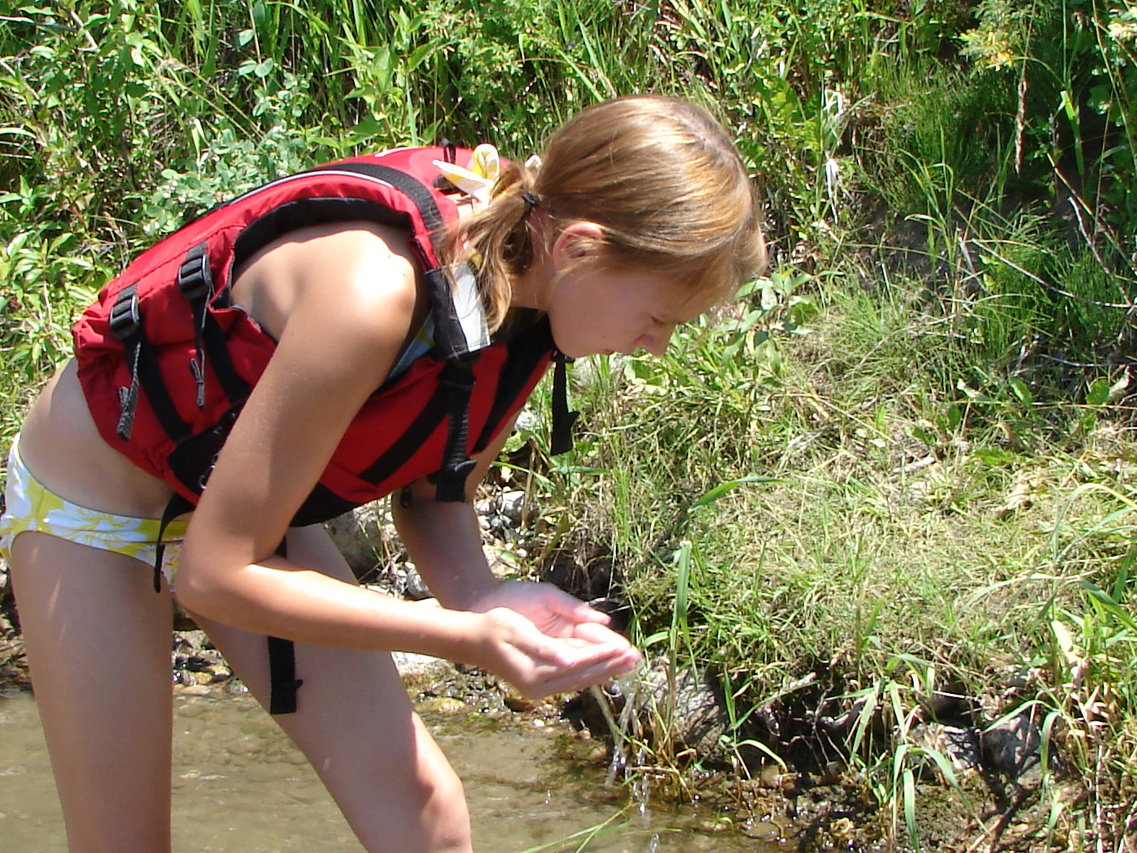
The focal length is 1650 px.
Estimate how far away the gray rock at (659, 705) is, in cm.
364.1
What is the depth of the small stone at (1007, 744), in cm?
334.2
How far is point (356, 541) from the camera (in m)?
4.324
